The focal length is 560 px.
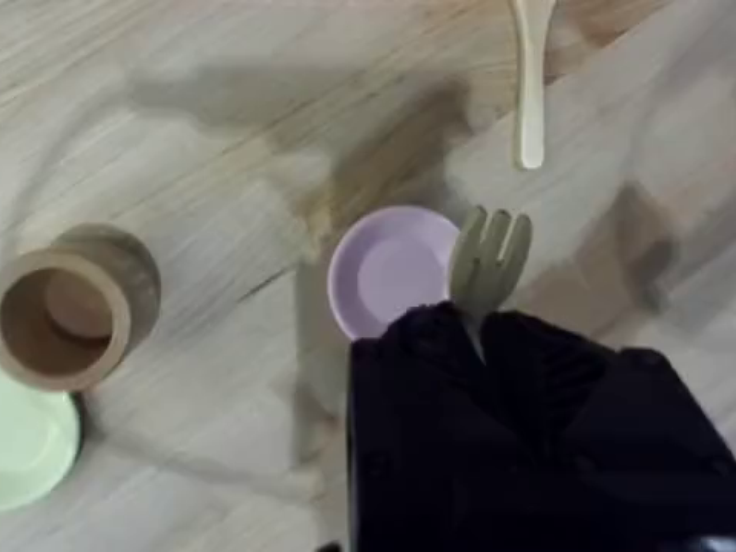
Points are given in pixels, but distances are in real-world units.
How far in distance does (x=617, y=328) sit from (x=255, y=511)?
0.228 meters

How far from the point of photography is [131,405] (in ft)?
0.927

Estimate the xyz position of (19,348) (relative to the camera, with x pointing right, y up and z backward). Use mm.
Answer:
(-144, -30, -223)

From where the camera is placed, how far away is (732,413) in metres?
0.348

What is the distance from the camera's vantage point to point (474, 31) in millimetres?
293

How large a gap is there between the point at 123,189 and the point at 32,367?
0.313 feet

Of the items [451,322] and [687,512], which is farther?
[451,322]

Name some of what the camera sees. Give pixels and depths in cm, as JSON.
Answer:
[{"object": "pink plate", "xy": [388, 275], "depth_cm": 29.4}, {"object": "pale wooden fork", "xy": [489, 256], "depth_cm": 19.4}]

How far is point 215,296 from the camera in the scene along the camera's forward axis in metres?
0.284

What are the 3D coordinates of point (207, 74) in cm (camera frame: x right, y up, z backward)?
(-7.9, 9.9, -27.2)

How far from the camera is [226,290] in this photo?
28.5 centimetres

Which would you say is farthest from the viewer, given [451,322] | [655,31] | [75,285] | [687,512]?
[655,31]

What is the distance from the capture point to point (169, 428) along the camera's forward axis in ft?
0.943

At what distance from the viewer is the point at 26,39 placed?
256 mm

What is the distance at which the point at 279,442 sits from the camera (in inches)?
11.77

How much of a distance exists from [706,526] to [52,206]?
0.920 ft

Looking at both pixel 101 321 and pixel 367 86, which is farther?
pixel 367 86

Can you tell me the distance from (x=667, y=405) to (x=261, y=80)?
0.226 m
